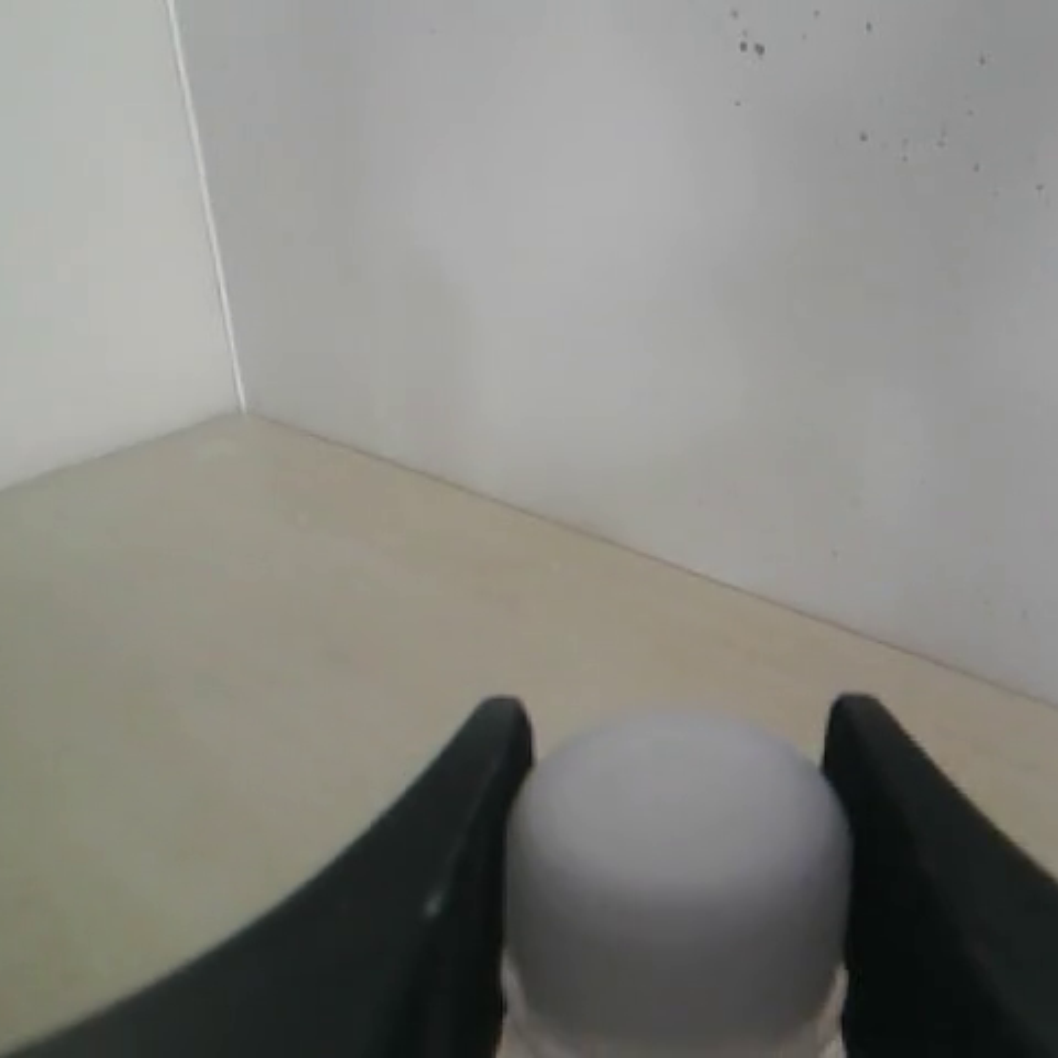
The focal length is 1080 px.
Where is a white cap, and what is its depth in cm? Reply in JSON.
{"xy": [679, 843], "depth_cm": 9.6}
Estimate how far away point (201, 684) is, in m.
0.604
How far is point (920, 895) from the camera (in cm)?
8.3
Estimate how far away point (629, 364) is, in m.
0.697
